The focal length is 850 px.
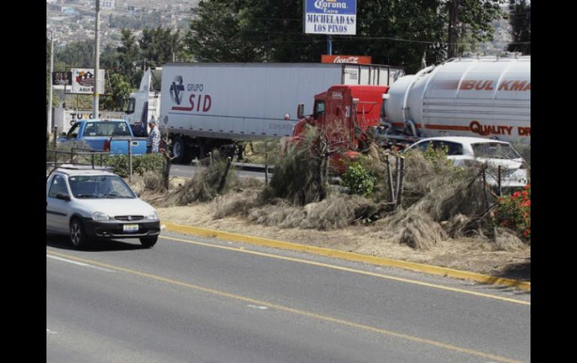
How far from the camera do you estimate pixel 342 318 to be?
10.3 meters

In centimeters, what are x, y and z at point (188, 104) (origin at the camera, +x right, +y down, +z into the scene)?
(-468, -361, 3997)

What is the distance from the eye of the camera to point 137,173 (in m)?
25.2

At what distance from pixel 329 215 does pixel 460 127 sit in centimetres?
848

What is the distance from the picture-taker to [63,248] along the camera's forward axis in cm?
1602

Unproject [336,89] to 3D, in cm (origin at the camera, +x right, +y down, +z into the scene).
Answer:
(155, -295, 2738)

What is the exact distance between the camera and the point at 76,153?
2552cm

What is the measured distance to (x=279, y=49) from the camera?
5241 centimetres

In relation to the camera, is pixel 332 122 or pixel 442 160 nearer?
pixel 442 160

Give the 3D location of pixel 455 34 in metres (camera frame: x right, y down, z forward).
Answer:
(7.94, -7.03, 40.66)

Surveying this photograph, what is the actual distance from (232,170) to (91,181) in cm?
493

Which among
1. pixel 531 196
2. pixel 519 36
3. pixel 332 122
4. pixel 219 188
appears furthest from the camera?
pixel 519 36

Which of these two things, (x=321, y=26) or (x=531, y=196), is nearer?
(x=531, y=196)

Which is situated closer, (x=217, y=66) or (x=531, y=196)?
(x=531, y=196)

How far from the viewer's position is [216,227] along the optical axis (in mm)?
18500

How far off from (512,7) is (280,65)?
3594 cm

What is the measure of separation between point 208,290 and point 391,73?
2075 cm

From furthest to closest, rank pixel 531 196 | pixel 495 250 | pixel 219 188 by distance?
1. pixel 219 188
2. pixel 495 250
3. pixel 531 196

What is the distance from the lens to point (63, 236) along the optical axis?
1770 cm

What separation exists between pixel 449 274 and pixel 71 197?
24.0 feet

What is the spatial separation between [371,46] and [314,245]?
32.8 meters

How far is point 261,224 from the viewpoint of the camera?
59.4 feet

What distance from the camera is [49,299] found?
11.2 metres
